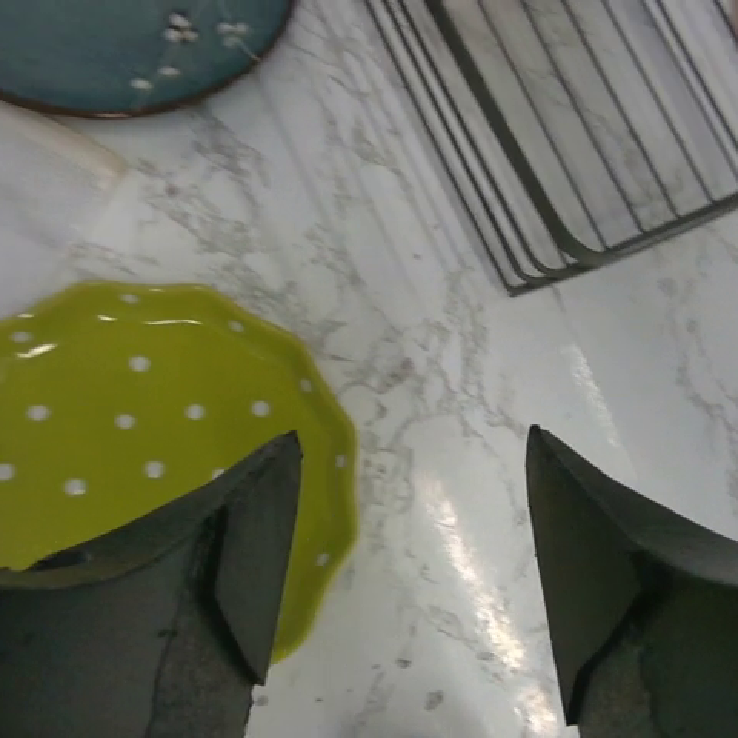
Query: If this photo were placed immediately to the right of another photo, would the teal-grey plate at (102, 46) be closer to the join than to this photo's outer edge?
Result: yes
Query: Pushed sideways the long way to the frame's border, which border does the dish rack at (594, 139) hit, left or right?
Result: left
